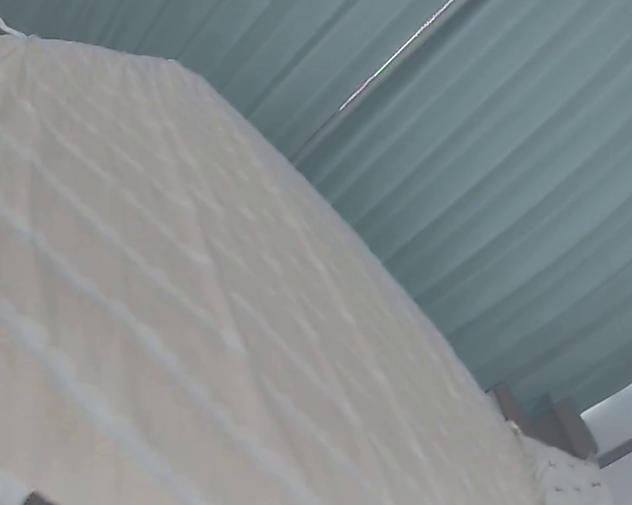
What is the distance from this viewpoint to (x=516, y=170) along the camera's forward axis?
4.939 feet

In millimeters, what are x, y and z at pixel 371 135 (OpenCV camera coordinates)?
(208, -417, 1516)

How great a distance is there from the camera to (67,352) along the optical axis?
0.702 feet

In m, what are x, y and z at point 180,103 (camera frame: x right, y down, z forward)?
(-0.265, -0.322, 0.817)

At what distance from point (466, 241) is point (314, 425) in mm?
1351

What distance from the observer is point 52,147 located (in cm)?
36.2

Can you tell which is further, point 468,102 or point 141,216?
point 468,102

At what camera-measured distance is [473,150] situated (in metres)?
1.501

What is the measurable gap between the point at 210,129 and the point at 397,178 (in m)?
0.876

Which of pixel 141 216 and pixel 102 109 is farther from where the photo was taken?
pixel 102 109

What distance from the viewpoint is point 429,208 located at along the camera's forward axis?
5.155ft

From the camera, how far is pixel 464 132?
58.59 inches

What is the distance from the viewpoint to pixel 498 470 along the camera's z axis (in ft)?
2.966

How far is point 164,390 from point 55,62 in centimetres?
53.5

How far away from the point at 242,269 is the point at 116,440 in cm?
30.2

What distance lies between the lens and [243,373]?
347 millimetres

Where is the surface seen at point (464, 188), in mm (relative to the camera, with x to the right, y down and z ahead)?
(543, -242, 1543)

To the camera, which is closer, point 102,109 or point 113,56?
point 102,109

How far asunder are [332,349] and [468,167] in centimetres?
118.9

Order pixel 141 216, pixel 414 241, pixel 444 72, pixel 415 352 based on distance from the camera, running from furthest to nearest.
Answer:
pixel 414 241 > pixel 444 72 > pixel 415 352 > pixel 141 216

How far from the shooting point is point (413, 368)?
810 millimetres

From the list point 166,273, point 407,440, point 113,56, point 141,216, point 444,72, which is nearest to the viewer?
point 166,273

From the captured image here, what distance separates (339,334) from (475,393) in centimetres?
81.9
